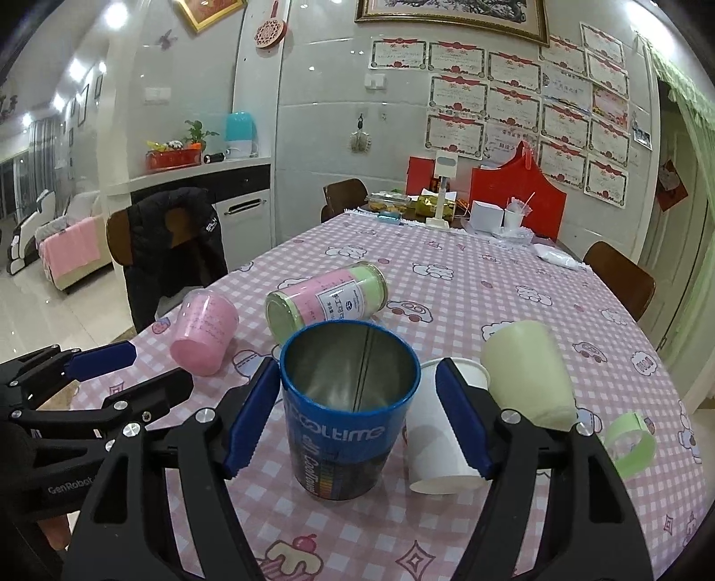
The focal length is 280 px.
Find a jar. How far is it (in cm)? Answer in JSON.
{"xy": [326, 299], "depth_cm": 27.3}
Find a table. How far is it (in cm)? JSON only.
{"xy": [514, 286], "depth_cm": 47.1}
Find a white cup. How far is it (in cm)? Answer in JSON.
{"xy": [440, 451], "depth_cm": 14.0}
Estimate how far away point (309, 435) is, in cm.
10.8
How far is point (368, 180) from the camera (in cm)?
129.2
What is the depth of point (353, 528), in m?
0.13
